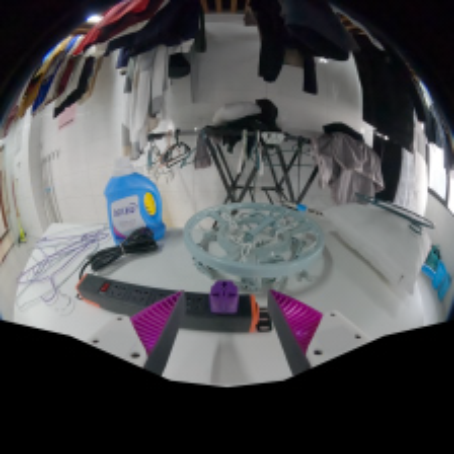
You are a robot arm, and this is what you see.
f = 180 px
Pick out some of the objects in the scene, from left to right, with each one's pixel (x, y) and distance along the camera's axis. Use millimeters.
- black power strip: [106, 294], 225 mm
- blue detergent bottle: [134, 201], 385 mm
- black folding drying rack: [282, 187], 1500 mm

